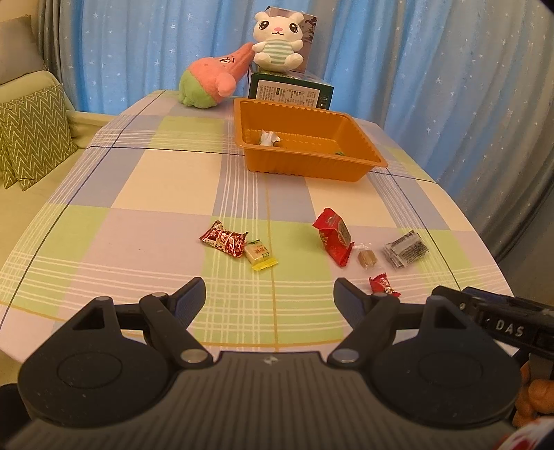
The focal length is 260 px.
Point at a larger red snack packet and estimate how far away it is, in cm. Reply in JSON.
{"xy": [333, 233], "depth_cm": 30.3}
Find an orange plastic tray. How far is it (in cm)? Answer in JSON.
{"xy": [312, 135], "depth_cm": 57.1}
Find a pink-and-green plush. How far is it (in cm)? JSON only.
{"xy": [208, 80], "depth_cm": 56.9}
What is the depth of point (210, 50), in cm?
81.5
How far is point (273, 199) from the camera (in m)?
0.388
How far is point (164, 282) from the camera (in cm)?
24.7
